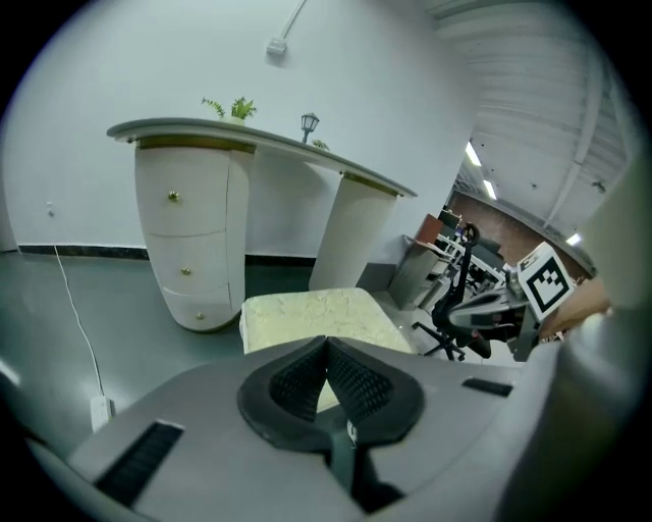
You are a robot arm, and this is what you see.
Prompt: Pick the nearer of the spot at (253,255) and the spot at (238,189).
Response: The spot at (238,189).

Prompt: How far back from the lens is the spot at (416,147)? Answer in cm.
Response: About 98.3 centimeters.

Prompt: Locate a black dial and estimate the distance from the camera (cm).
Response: No black dial in this image.

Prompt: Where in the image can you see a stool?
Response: (306,311)

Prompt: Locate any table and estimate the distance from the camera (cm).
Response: (255,139), 27.8 centimeters

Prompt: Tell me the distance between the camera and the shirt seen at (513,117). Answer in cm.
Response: Can't see any shirt.

